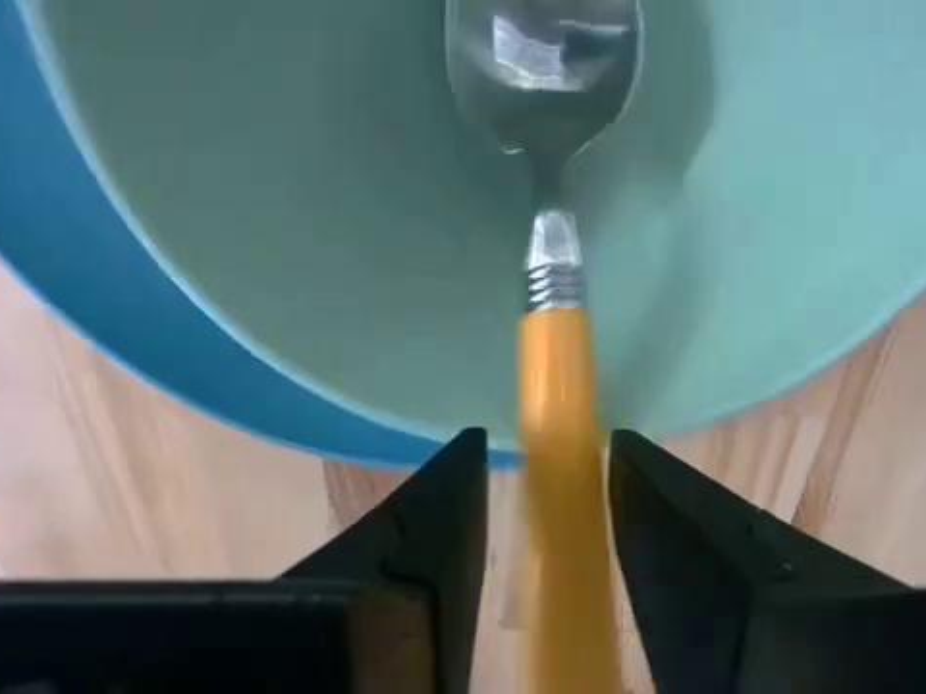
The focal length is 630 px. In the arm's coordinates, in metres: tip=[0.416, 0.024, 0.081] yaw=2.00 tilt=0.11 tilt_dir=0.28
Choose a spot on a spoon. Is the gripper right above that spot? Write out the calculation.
Spoon: at (544, 290)
Where the gripper would land: (560, 460)
Error right in the picture ≈ -0.002 m
Error up in the picture ≈ 0.024 m
Picture right, in the arm's axes = (cos(yaw), sin(yaw)) = (cos(2.00), sin(2.00)) = (-0.416, 0.909)
Picture up, in the arm's axes = (-sin(yaw), cos(yaw)) = (-0.909, -0.416)
Move = error right × picture right + error up × picture up = -0.002 × (-0.416, 0.909) + 0.024 × (-0.909, -0.416) = (-0.021, -0.012) m
New position = tip + move = (0.416, 0.024) + (-0.021, -0.012) = (0.395, 0.012) m
Length of the move = √((-0.021)² + (-0.012)²) = 0.024 m
Lined up (within 0.02 m)? 0.024 ≥ 0.02, so no
